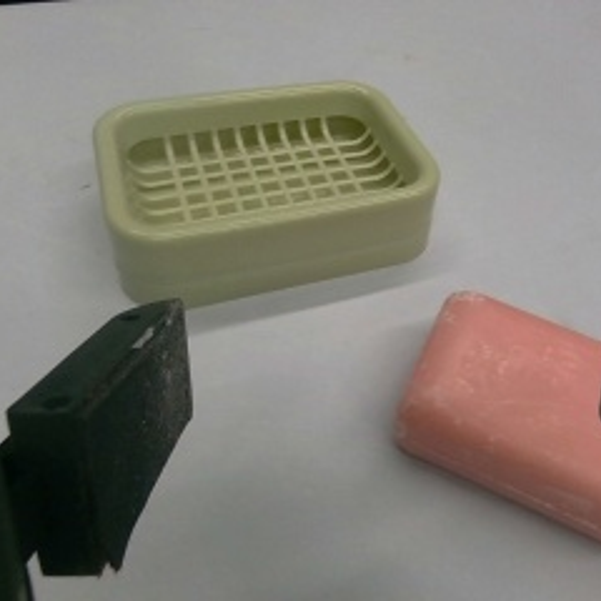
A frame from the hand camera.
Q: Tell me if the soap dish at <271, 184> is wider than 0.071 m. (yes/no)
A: Yes.
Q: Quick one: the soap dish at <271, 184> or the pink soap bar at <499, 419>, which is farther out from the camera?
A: The soap dish.
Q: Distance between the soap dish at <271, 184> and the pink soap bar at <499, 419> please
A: 12.9 cm.
